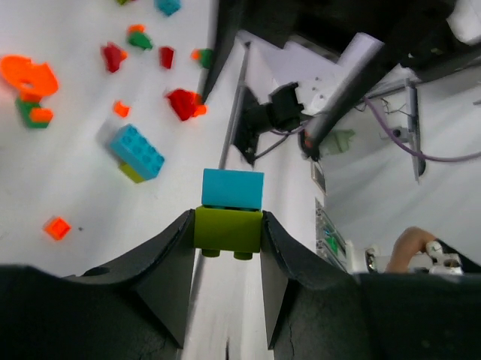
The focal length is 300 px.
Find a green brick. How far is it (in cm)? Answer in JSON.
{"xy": [229, 230], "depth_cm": 13.9}
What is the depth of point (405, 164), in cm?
131.9
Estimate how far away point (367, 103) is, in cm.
95.2
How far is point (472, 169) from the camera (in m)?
1.31
